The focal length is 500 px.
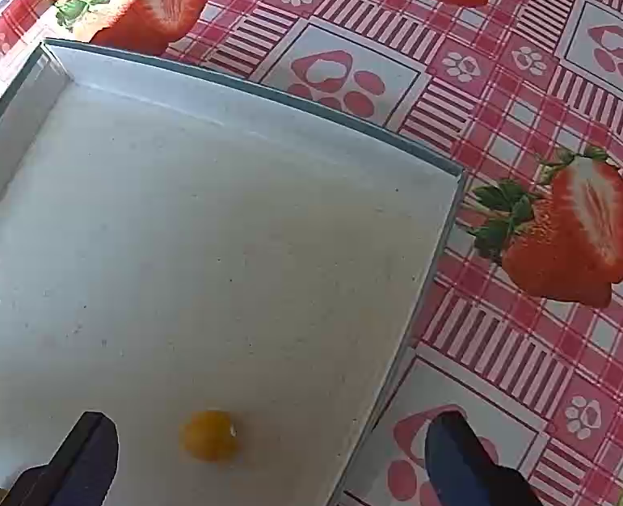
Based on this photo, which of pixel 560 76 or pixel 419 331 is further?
pixel 560 76

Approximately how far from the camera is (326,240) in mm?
208

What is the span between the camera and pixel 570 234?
0.21 metres

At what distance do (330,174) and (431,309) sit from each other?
7.2 cm

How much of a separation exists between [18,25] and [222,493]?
253mm

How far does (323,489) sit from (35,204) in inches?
7.42

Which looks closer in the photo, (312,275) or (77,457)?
(77,457)

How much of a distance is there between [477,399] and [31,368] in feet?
0.64

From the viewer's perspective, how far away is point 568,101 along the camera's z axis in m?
0.23

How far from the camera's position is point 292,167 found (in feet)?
0.71

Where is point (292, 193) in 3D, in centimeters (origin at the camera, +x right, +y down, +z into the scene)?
(-0.8, -2.6, 21.4)

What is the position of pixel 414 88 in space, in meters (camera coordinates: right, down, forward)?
(0.051, -0.081, 0.233)

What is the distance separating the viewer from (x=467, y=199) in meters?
0.21

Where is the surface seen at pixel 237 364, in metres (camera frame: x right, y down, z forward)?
(-0.029, 0.044, 0.194)

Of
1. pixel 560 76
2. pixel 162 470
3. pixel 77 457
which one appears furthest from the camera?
pixel 560 76

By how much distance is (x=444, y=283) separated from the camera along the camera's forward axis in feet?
0.67

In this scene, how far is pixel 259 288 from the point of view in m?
0.20

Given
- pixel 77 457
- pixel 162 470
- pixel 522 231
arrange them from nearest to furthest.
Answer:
pixel 77 457, pixel 162 470, pixel 522 231

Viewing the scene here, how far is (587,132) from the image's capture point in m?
0.22

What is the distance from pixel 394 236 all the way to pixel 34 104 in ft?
0.62

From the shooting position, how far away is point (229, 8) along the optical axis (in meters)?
0.26

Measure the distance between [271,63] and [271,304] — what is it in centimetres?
12.5

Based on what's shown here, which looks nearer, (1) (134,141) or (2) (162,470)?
(2) (162,470)
